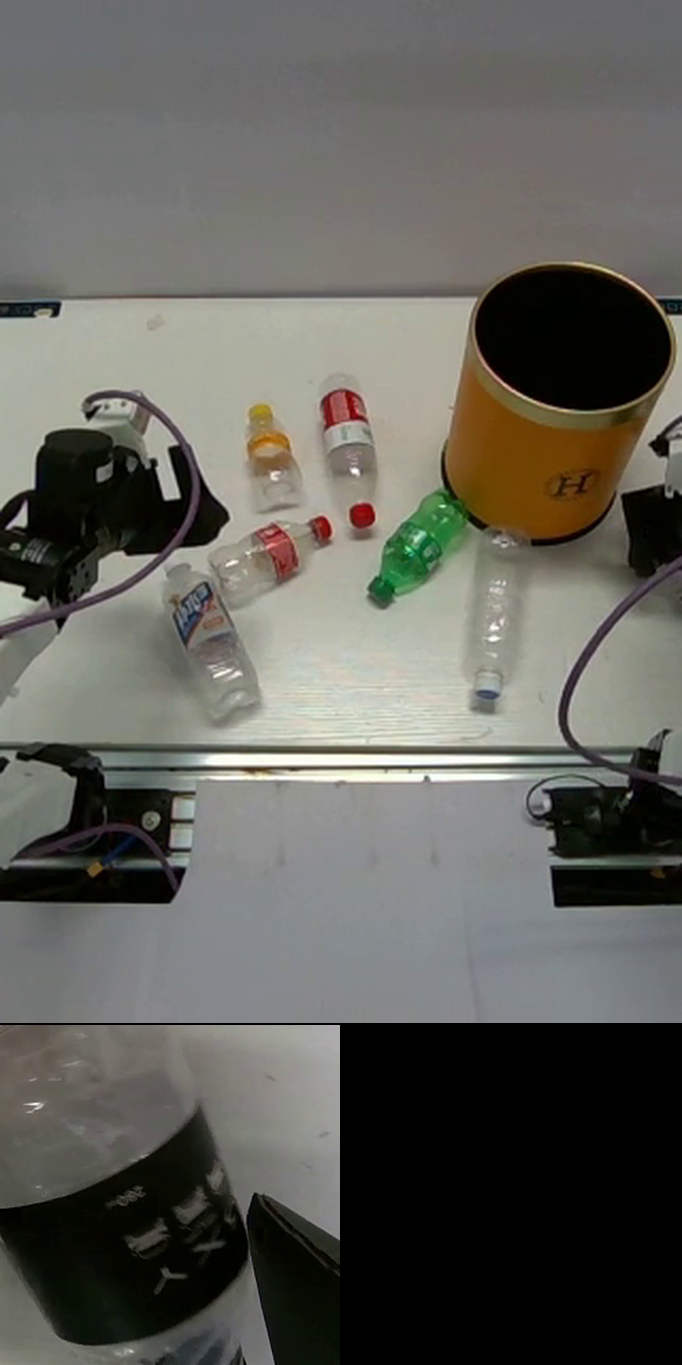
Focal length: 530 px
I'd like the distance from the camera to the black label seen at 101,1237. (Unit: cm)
12.0
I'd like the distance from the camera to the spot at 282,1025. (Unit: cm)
16.2
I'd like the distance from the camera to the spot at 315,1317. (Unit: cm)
10.5
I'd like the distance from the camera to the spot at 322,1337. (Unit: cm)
10.1
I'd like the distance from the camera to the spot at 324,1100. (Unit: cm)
17.2
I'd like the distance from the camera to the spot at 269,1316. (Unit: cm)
13.6
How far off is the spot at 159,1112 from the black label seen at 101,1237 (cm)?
3.1
